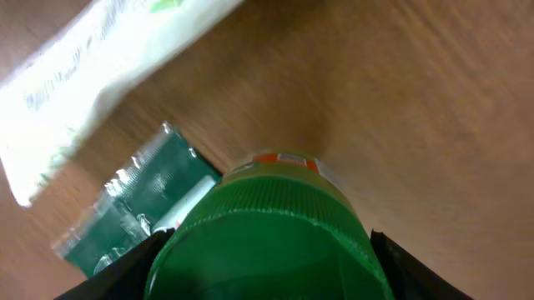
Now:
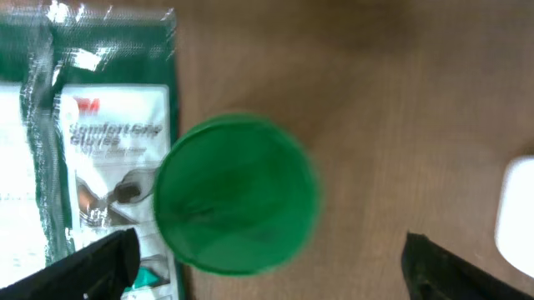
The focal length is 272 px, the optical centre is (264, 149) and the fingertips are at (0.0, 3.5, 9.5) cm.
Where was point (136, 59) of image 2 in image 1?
[176, 175]
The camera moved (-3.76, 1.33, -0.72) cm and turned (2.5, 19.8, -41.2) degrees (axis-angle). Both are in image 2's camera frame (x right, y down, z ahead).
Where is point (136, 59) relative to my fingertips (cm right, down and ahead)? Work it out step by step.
Match in image 1: (176, 175)
Lens distortion: small
With the camera's turn undone = (176, 175) rotated by (-2.5, -19.8, 41.2) degrees = (64, 78)
Shift in x = 64 - 136 = -72 px
Pixels from centre = 64 - 264 = -200 px
Depth = (focal length · move right - pixels from centre · move ahead) / shift = (272 · (-3.76) - (-200) · (-0.72)) / (-72) = (-1022.72 - 144) / (-72) = -1166.72 / (-72) = 16.2 cm
Right of the camera = (x - centre x) · depth / focal length = (136 - 264) · 16.2 / 272 = -7.6 cm
Down from the camera = (y - centre y) · depth / focal length = (59 - 149) · 16.2 / 272 = -5.4 cm
Offset = (right, down, depth) - fingertips = (-7.6, -5.4, 16.2) - (0.0, 3.5, 9.5) = (-7.6, -8.9, 6.7) cm
Would the fingertips close on that exact spot? no
